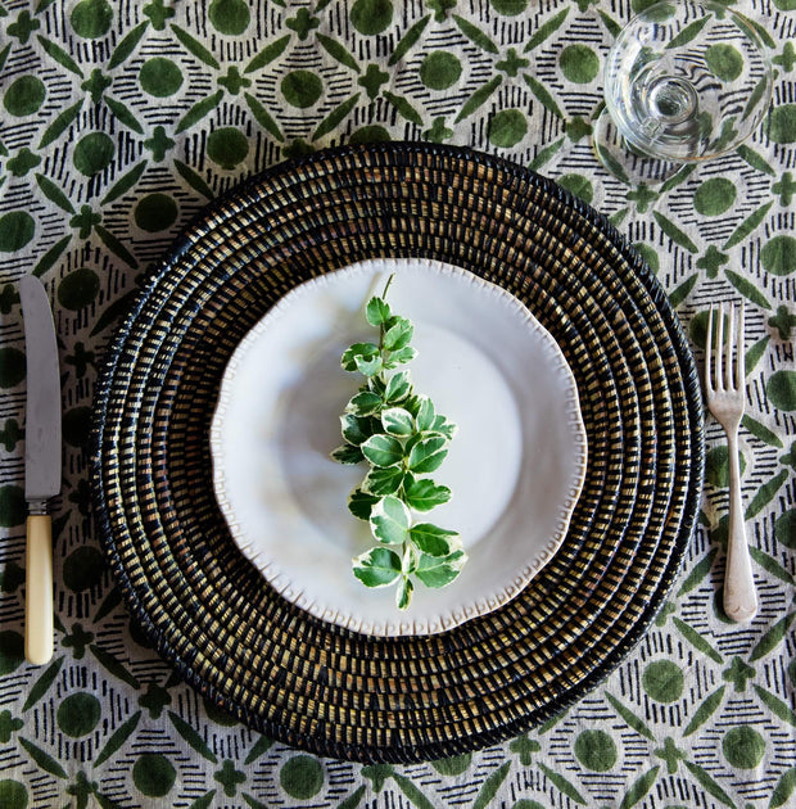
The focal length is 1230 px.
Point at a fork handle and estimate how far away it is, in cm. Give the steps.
Pixel: (737, 548)
Endpoints: (732, 435), (740, 620)
Size in the image = √((740 - 732)² + (620 - 435)²) = 185 px
Real size ≈ 11.3 cm
Distance = focal length × real size / size in the image = 1230 × 11.3 / 185 = 75.1 cm
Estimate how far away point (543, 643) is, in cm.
71.9
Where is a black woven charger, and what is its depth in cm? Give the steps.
Pixel: (478, 652)
Endpoints: (262, 730), (534, 175)
Size in the image = √((534 - 262)² + (730 - 175)²) = 618 px
Real size ≈ 36.2 cm
Distance = focal length × real size / size in the image = 1230 × 36.2 / 618 = 72.0 cm
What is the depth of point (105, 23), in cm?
76.7
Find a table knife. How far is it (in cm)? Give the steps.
Pixel: (39, 465)
Endpoints: (39, 280), (39, 661)
Size in the image = 661 - 280 = 381 px
Real size ≈ 23.0 cm
Distance = focal length × real size / size in the image = 1230 × 23.0 / 381 = 74.3 cm
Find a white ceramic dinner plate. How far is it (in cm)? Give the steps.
Pixel: (480, 462)
Endpoints: (213, 465), (580, 419)
Size in the image = √((580 - 213)² + (465 - 419)²) = 370 px
Real size ≈ 21.8 cm
Distance = focal length × real size / size in the image = 1230 × 21.8 / 370 = 72.5 cm
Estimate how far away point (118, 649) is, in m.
0.75
